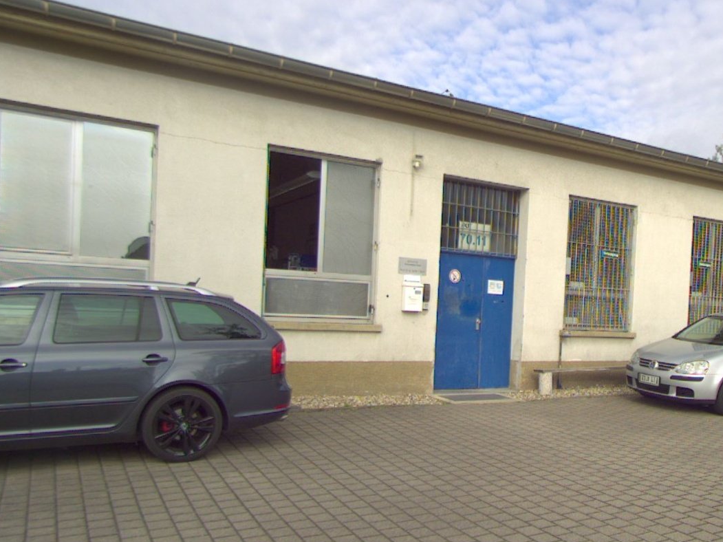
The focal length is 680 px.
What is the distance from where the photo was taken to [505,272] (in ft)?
36.6

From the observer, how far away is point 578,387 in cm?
1069

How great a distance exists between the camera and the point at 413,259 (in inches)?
395

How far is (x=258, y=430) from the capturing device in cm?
713

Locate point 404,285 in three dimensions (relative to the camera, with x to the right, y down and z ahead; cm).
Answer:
(65, 20, 993)

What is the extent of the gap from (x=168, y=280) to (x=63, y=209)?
6.54 ft

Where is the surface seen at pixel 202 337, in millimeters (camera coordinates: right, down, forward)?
(-1376, 578, 6354)

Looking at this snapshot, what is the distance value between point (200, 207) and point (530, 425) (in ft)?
15.7

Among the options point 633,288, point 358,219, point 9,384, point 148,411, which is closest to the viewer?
point 9,384

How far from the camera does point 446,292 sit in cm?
1070

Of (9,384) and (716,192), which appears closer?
(9,384)

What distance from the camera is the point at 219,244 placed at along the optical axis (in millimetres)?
9036

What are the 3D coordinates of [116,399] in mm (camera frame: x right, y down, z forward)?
(-1947, 1018, 5902)

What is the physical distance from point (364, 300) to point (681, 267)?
6611mm

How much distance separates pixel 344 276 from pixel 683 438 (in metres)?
5.07

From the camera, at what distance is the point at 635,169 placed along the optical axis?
11.9 m

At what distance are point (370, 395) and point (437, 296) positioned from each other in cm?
204

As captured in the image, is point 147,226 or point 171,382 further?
point 147,226

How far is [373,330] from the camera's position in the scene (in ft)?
32.3

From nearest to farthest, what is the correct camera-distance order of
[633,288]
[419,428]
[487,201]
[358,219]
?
[419,428], [358,219], [487,201], [633,288]

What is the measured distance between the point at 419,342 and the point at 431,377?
0.75 metres

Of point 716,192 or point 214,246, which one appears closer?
point 214,246

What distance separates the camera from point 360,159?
991cm
